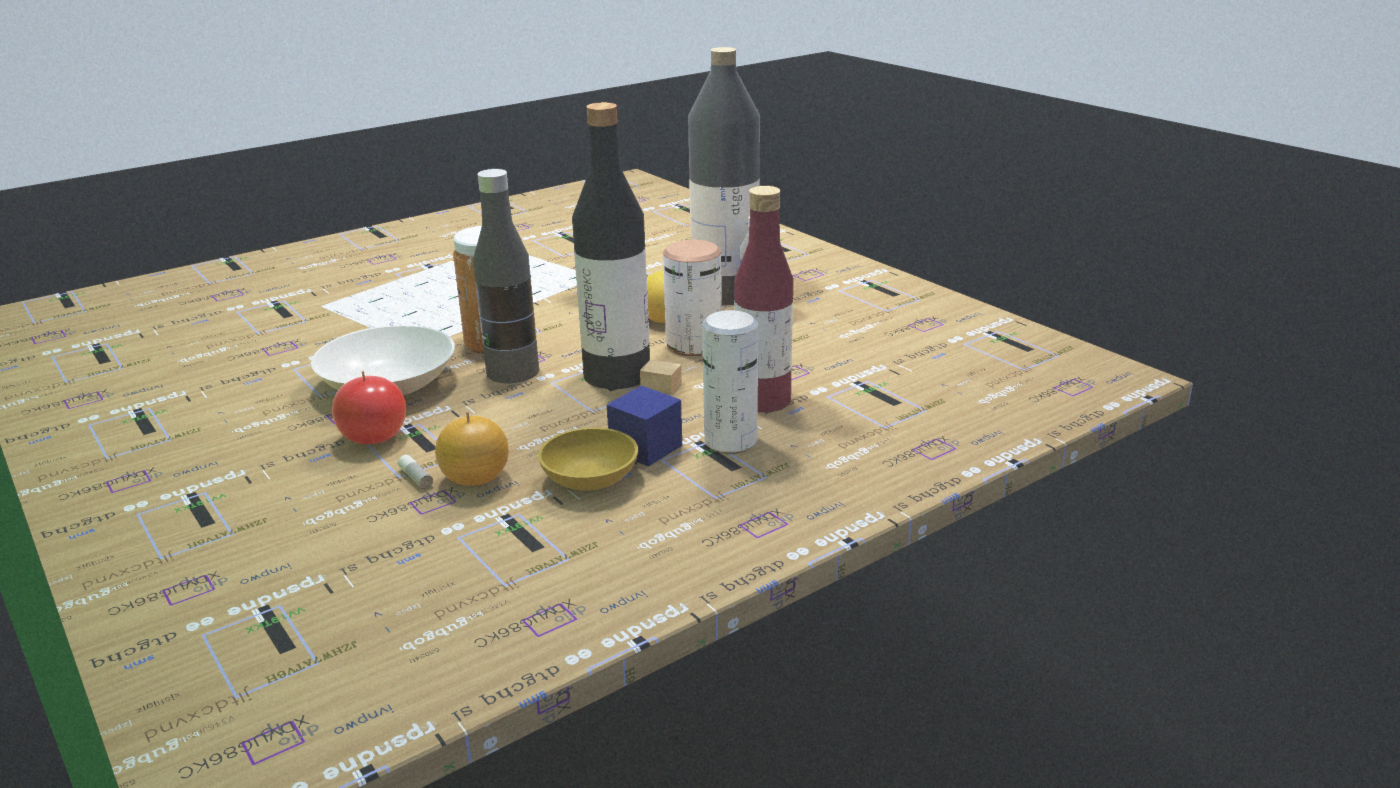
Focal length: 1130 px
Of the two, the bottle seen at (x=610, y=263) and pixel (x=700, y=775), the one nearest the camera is the bottle seen at (x=610, y=263).
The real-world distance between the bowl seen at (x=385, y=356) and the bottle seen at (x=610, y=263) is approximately 0.3 m.
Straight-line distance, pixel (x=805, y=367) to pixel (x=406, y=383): 0.4 m.
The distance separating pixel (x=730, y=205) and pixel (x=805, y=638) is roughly 1.0 m.
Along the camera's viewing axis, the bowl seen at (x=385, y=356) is 1.3 m out.
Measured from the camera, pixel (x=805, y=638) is 2.1 m away.
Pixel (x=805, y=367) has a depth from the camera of 1.3 m.
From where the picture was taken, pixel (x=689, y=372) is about 1.3 m away.
